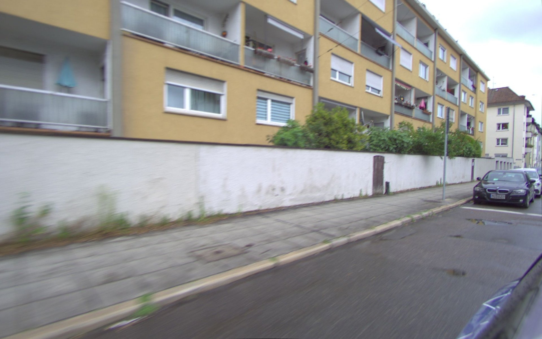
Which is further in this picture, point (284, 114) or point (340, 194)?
point (284, 114)

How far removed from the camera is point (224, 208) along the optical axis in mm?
6892

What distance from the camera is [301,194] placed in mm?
8850

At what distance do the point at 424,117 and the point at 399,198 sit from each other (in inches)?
685

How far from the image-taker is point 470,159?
23.2 meters

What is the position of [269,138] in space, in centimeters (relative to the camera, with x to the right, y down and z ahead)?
(7, -95, 978)

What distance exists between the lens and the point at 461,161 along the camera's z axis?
845 inches

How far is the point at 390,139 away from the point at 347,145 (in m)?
3.34

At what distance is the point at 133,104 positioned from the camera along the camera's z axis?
330 inches

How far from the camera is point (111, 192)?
515cm

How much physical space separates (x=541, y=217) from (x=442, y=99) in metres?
23.2

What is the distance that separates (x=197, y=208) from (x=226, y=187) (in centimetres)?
91

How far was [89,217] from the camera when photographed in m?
4.91

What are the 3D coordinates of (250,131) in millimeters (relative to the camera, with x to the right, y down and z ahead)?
(-682, -1359, 11469)

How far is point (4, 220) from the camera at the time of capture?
419 cm

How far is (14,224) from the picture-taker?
4.25 metres

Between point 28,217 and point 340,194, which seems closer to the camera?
point 28,217

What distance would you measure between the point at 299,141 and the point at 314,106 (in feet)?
7.86

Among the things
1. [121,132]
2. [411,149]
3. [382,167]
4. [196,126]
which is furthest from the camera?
[411,149]

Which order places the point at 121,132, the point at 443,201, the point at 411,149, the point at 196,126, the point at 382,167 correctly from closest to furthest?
the point at 121,132
the point at 196,126
the point at 443,201
the point at 382,167
the point at 411,149

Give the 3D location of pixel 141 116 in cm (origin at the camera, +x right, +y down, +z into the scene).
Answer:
(-385, -146, 854)

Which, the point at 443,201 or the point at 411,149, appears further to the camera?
the point at 411,149

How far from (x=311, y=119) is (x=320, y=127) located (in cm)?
80
